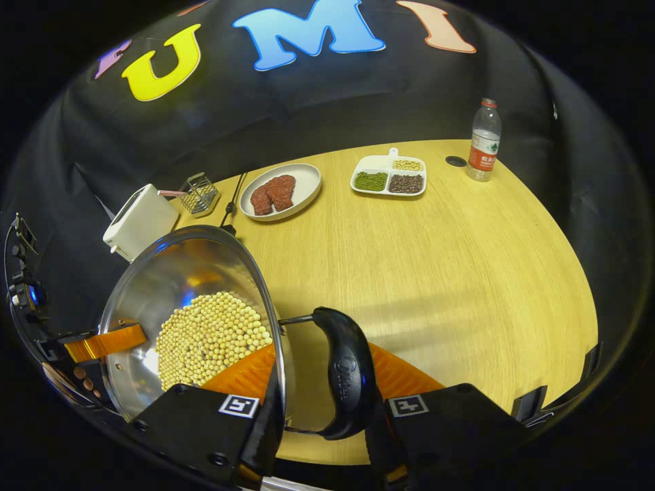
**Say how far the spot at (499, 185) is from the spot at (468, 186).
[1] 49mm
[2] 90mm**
2

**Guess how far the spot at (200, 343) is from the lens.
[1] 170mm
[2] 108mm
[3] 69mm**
1

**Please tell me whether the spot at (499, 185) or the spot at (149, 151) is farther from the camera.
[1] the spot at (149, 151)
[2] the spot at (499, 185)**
1

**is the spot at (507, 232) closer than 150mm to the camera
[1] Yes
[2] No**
2

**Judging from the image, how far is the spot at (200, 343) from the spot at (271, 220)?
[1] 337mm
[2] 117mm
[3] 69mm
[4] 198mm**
1

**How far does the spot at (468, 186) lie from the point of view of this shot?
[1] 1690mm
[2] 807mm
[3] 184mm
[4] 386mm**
4

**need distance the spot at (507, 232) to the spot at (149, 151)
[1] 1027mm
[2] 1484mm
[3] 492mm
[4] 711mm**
1

